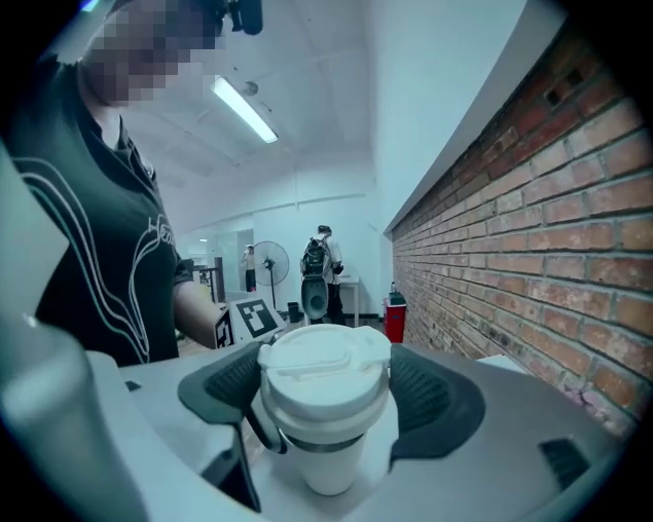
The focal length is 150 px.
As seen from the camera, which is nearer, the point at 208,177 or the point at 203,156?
the point at 203,156

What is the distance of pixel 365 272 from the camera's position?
2387 millimetres

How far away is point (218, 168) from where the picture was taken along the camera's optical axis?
2774 millimetres

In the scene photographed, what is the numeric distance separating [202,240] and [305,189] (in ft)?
8.529

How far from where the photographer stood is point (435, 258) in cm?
83.4

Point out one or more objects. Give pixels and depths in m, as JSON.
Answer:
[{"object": "lid", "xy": [324, 370], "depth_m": 0.074}]

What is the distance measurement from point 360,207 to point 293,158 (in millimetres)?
1572

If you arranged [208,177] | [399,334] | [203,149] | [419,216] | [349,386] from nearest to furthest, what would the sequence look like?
[349,386], [419,216], [399,334], [203,149], [208,177]

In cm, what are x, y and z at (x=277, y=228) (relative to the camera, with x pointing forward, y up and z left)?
(268.5, 58.5, 88.7)

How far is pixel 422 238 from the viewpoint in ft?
3.413

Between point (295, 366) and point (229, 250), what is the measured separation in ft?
11.295

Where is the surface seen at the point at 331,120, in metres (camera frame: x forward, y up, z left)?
(1.837, 2.073, -0.078)

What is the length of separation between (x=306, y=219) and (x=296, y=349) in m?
2.617

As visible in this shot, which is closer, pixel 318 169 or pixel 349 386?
pixel 349 386

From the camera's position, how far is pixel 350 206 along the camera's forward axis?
7.933 feet

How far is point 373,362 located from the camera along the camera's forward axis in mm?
76

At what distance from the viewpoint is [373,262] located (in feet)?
7.737

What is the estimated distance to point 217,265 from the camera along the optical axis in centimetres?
274.3
